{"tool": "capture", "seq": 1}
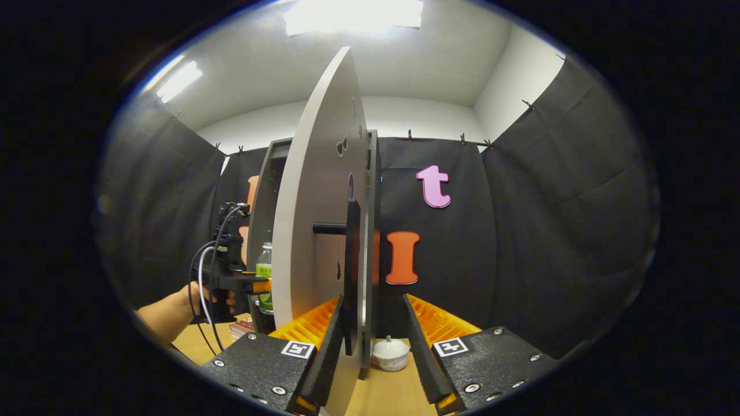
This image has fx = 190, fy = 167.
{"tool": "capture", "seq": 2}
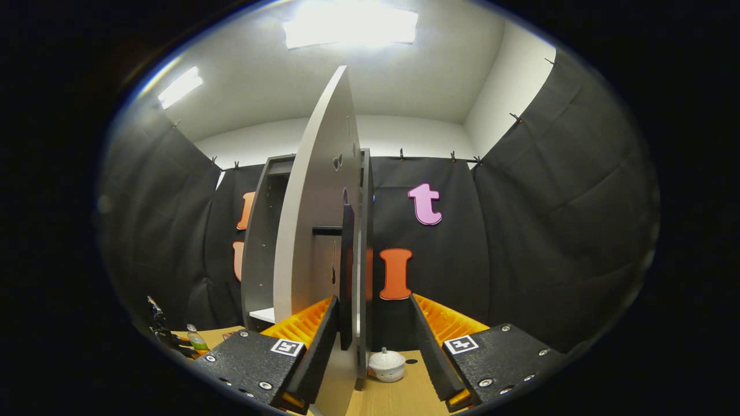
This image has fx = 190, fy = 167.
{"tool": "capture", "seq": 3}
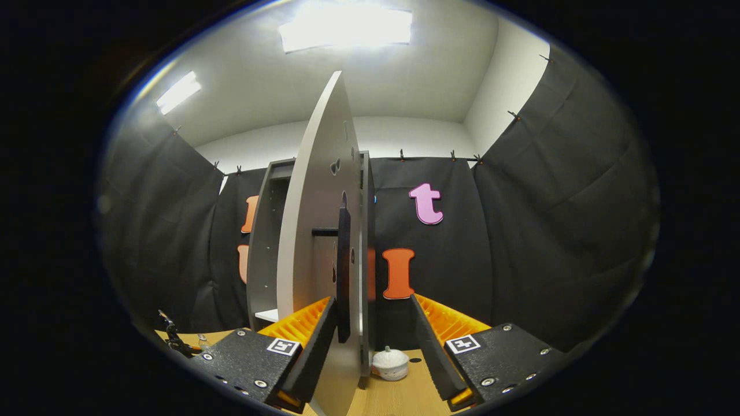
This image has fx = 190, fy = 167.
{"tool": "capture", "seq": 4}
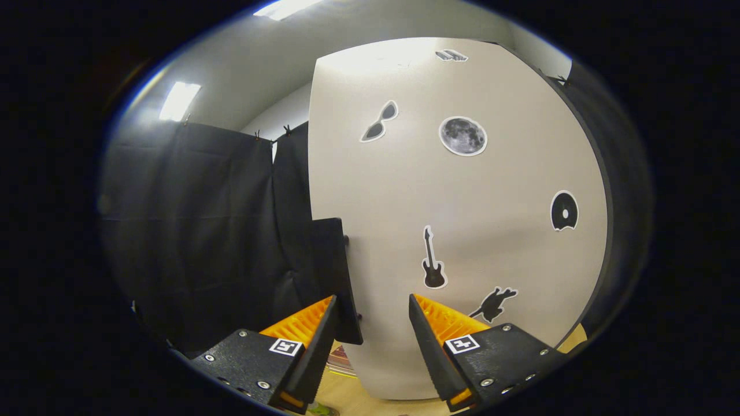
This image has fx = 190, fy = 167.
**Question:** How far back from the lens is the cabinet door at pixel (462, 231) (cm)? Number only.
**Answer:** 12

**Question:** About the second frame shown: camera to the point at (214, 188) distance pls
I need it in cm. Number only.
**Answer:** 78

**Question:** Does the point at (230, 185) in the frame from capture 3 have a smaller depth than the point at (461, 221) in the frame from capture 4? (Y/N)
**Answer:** N.

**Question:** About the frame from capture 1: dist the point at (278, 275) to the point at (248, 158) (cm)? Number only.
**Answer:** 106

